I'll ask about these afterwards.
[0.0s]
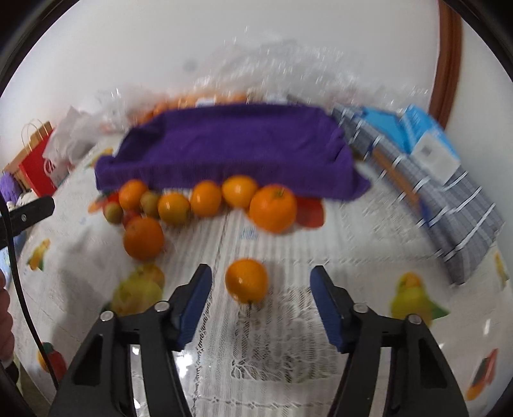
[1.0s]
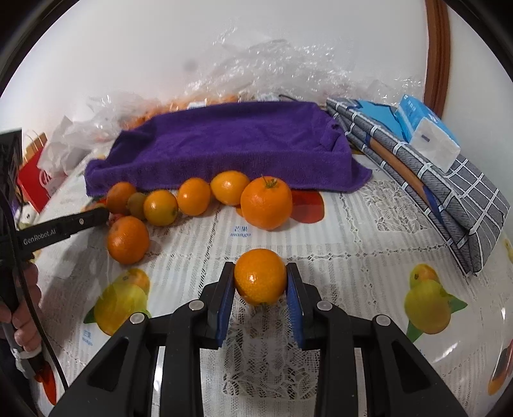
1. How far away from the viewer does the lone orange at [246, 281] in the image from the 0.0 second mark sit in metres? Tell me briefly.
Roughly 0.130 metres from the viewpoint.
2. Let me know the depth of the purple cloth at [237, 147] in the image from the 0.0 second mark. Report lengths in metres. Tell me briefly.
About 0.275 metres.
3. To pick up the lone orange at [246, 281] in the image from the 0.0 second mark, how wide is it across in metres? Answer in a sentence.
It measures about 0.031 metres.
